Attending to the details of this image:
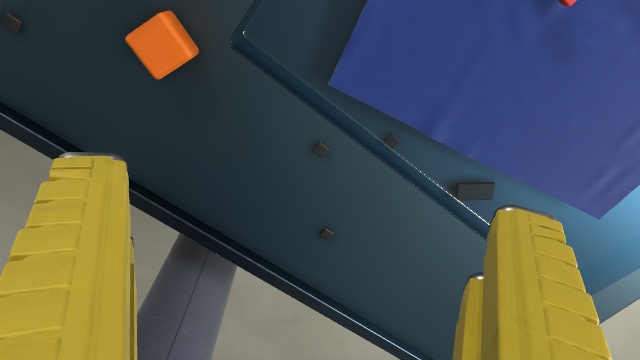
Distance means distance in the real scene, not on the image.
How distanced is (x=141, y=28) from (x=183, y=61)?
55mm

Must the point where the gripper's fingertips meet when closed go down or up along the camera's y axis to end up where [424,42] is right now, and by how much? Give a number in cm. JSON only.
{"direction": "up", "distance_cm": 17.9}

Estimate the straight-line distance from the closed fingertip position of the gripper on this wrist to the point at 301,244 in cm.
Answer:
50.5

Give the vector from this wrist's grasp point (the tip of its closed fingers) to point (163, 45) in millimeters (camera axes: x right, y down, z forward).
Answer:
(-176, -173, 319)

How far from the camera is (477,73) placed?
1.600 ft

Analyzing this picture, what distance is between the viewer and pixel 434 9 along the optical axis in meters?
0.45

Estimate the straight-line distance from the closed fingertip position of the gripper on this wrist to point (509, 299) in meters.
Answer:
0.07

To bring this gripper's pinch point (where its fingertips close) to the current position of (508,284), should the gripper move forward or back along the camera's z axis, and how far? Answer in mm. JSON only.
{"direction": "back", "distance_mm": 46}

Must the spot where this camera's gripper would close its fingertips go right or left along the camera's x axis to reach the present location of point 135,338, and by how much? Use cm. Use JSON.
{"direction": "left", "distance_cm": 4.6}

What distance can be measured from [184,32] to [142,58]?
0.06m

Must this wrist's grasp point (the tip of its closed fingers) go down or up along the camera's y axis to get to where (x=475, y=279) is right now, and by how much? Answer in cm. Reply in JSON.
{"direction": "down", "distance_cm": 1.8}

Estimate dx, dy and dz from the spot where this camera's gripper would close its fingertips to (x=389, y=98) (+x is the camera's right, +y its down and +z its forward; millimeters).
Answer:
(91, -121, 364)

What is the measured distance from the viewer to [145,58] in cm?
47.1

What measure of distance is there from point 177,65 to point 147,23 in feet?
0.17

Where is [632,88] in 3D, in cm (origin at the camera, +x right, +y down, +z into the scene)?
(37.6, -11.0, 48.7)

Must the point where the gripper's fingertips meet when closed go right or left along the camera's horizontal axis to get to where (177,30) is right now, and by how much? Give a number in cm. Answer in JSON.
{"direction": "left", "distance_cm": 16.0}

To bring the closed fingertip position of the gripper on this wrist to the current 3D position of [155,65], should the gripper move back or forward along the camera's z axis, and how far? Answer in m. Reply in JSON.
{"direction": "forward", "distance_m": 0.329}

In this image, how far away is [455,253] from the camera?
0.65 meters

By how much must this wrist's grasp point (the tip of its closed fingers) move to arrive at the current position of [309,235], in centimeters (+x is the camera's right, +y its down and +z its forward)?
(-1.3, 6.9, 48.9)

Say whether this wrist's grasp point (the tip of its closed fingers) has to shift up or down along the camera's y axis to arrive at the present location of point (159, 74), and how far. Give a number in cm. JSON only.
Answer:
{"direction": "up", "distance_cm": 14.4}
